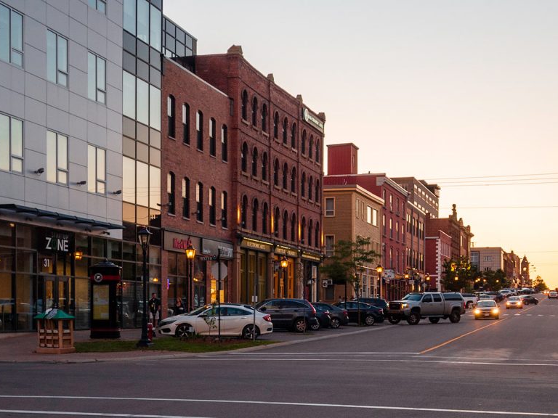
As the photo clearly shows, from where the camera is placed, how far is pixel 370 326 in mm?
53877

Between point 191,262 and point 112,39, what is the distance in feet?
38.0

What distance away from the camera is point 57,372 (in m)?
21.2

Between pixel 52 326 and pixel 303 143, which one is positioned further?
pixel 303 143

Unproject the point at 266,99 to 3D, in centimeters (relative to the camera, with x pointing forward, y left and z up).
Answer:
(6375, 91, 790)

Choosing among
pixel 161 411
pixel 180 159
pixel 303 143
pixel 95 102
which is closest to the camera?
pixel 161 411

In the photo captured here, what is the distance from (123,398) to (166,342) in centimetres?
1722

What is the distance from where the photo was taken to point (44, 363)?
24.7 metres

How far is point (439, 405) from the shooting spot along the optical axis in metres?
14.4

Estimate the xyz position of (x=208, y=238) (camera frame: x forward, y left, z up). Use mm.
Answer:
(52758, 4211, -1749)

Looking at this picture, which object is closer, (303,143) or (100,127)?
(100,127)

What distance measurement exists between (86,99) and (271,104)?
2612 centimetres

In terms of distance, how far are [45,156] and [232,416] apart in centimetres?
2568

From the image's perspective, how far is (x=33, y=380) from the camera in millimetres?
18892

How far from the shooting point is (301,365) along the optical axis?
23129 mm

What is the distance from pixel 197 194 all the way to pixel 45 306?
16.9 metres

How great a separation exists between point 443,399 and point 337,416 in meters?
2.86

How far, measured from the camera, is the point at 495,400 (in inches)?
597

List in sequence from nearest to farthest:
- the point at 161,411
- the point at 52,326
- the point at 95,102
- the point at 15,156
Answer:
the point at 161,411 → the point at 52,326 → the point at 15,156 → the point at 95,102

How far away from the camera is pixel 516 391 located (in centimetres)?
1659

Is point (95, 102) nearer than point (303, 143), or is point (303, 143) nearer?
point (95, 102)

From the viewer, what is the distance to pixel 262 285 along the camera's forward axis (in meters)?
62.8

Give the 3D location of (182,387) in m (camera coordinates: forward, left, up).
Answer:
(17.24, 1.87, -3.46)
